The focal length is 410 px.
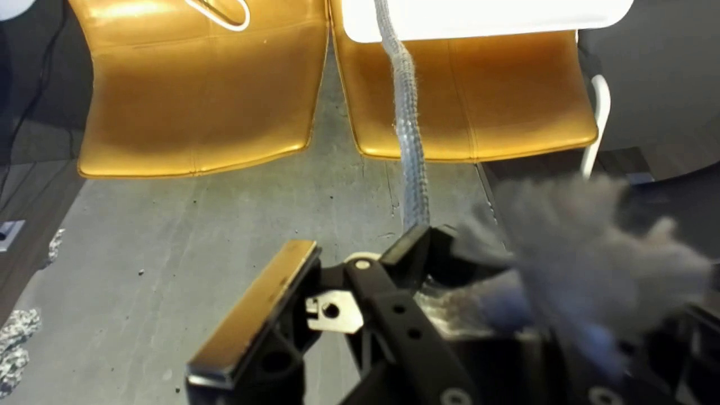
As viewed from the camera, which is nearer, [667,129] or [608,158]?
[667,129]

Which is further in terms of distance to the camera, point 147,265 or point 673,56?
point 673,56

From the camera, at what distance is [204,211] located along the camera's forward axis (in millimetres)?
699

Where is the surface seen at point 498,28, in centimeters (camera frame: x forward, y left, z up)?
(57.1, -19.2, 24.1)

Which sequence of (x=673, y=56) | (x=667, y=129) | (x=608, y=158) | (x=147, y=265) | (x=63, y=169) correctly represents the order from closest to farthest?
(x=147, y=265) → (x=673, y=56) → (x=667, y=129) → (x=608, y=158) → (x=63, y=169)

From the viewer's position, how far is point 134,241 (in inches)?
26.25

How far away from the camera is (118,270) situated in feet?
2.065

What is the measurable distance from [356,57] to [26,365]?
25.29 inches

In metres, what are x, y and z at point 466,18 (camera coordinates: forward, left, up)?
(0.576, -0.150, 0.256)

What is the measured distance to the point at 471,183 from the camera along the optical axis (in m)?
0.685

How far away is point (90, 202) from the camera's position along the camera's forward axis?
29.07 inches

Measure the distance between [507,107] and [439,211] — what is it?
18.7cm

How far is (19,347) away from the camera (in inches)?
22.01

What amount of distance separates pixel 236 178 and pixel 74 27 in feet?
3.781

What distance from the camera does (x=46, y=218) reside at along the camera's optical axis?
1.606 m

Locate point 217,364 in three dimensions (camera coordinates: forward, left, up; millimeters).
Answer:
(84, 29, -33)

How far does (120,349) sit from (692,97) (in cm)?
147.5

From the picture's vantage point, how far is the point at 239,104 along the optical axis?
2.101 feet

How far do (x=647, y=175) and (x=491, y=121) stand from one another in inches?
46.61

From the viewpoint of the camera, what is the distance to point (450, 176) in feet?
2.299

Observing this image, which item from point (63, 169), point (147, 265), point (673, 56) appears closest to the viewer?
point (147, 265)

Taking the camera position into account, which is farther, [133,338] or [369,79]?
[369,79]

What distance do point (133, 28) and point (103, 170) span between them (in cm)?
27.1
